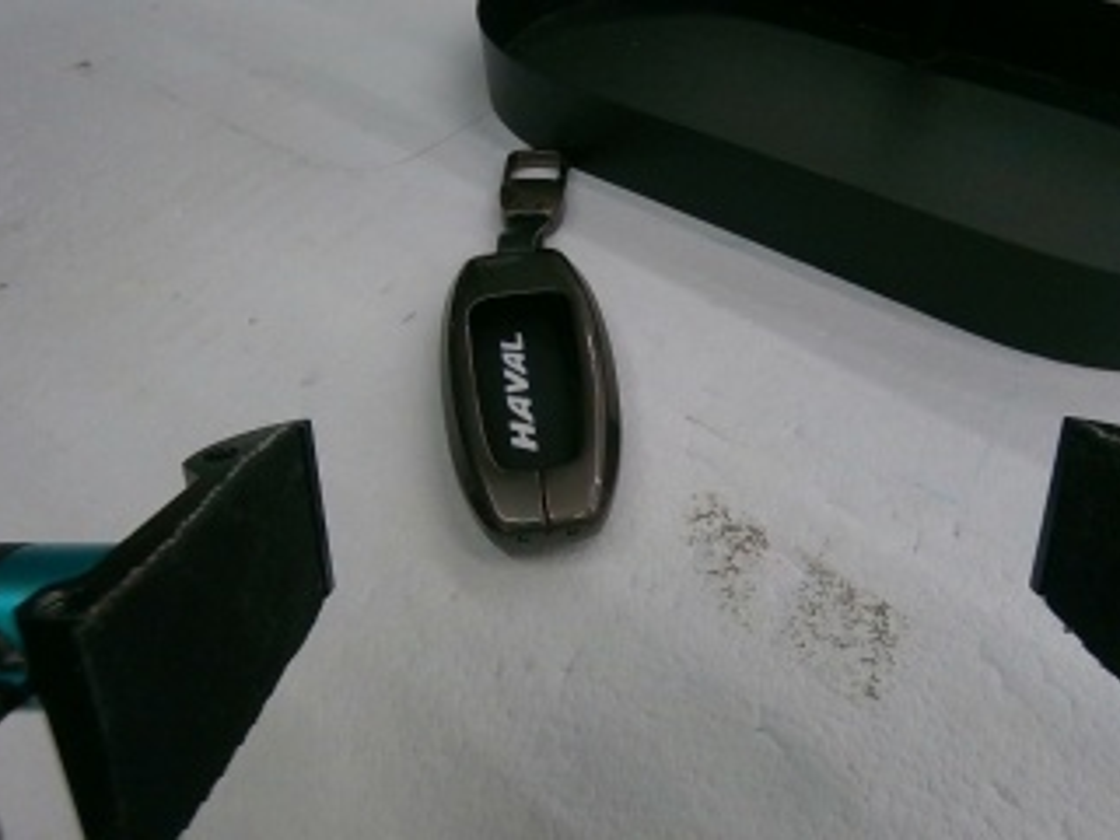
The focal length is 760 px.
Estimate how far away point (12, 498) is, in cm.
17.5
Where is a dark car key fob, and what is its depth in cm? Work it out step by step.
Pixel: (530, 362)
Endpoints: (447, 352), (608, 340)
Size in the image = sqrt((608 - 447)^2 + (352 - 340)^2) = 161 px
Actual size ≈ 3.8 cm
Depth = focal length * actual size / size in the image = 760 * 3.8 / 161 = 17.9 cm
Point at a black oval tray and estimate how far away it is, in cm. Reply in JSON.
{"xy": [1048, 166], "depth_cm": 25.5}
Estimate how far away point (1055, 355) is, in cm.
19.7
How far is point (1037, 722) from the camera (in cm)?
14.0
